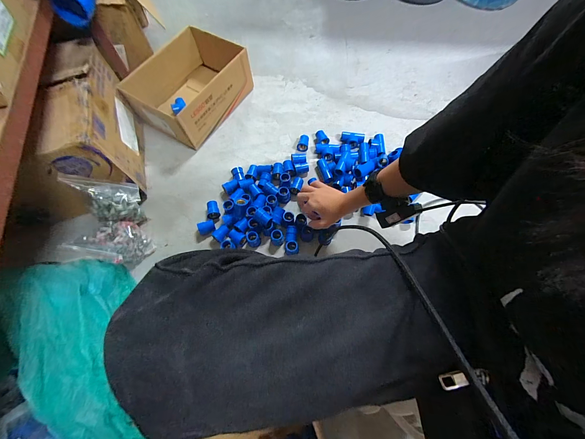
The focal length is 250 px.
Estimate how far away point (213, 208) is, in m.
0.61
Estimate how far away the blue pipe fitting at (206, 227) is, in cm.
61.4
